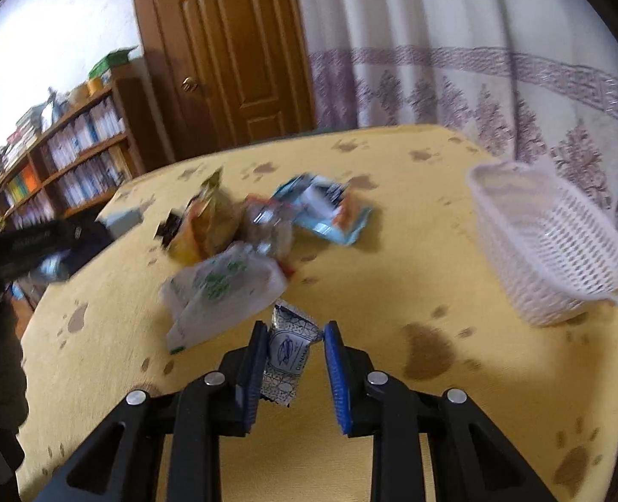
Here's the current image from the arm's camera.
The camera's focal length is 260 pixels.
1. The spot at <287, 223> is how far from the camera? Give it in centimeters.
23.5cm from the camera.
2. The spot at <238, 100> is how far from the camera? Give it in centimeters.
110.0cm from the camera.
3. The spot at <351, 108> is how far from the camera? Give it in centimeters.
81.3cm from the camera.
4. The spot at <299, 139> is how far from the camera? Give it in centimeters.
50.9cm from the camera.
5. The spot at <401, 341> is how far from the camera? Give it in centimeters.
16.9cm from the camera.
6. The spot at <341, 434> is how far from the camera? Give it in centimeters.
12.7cm from the camera.
